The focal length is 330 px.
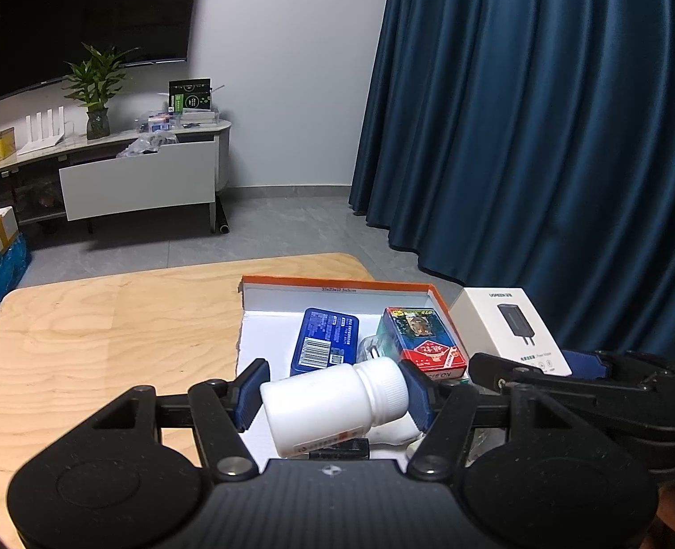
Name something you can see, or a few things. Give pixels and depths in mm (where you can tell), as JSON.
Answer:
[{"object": "tin", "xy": [324, 340], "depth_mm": 290}, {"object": "worktop", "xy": [113, 333], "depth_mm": 286}, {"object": "adapter box", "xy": [511, 327]}, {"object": "bottle", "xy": [335, 407], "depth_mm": 111}, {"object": "tray", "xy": [335, 284], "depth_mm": 362}, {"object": "card pack", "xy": [420, 338], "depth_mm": 290}]

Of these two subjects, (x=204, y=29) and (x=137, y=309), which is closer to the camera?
(x=137, y=309)

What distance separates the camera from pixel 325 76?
141.2cm

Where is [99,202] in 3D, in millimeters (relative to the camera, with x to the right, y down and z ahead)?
(-821, -260, 918)

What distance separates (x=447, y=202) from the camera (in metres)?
1.193

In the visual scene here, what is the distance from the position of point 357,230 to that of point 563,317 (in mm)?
956

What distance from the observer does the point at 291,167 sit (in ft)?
5.380

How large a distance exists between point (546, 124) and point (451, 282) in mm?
699

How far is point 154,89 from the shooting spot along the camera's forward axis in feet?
3.739

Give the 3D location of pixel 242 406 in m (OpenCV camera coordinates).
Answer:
(-0.032, 0.044, 0.103)

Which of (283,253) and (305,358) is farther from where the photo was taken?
(283,253)

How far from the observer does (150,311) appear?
0.326 meters

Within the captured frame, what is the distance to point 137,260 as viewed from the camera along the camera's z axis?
3.483 ft

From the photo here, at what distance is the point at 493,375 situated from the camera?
0.578 ft

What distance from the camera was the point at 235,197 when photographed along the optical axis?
1.632 m

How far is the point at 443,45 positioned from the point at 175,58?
1083 mm

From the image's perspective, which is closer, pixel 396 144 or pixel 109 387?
pixel 109 387

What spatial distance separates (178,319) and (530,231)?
1013 millimetres
